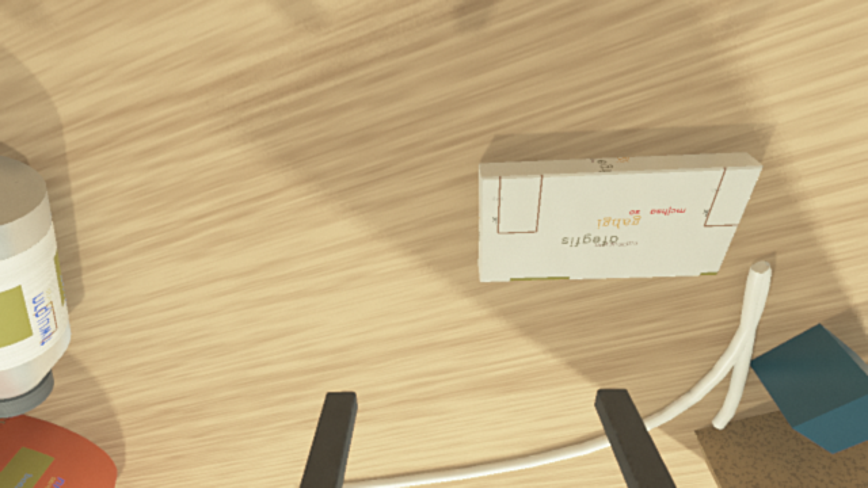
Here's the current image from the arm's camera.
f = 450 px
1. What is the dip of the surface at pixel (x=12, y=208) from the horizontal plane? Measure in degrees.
~90 degrees
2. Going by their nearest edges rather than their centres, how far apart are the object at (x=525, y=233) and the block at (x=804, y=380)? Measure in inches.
~3 inches
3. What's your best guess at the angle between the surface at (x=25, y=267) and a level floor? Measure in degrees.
~74 degrees
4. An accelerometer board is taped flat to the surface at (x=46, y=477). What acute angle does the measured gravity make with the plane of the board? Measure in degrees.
~13 degrees
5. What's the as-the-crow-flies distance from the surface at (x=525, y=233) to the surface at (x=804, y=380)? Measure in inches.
~6 inches
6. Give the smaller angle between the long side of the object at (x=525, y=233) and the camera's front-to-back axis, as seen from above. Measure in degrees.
~85 degrees
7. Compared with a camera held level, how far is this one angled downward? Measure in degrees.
~53 degrees
